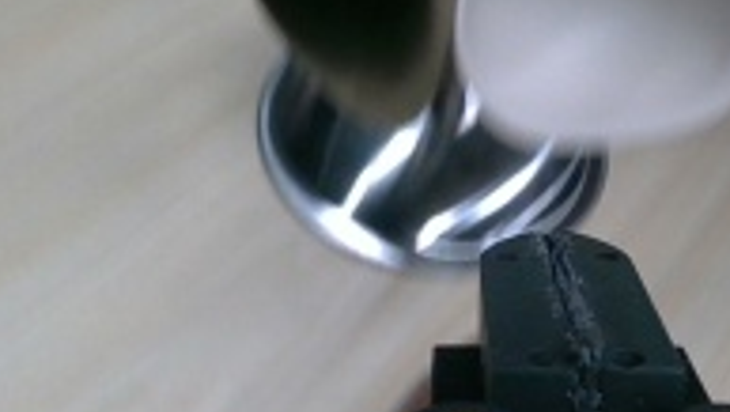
the spot at pixel x=588, y=54 camera distance (m): 0.21
the spot at pixel x=35, y=202 depth value (m): 0.32
the spot at pixel x=365, y=394–the spot at pixel x=35, y=202 distance (m): 0.14
Euclidean the spot at pixel x=678, y=285–the spot at pixel x=266, y=66 (m): 0.20
the spot at pixel x=266, y=66 distance to camera (m): 0.37
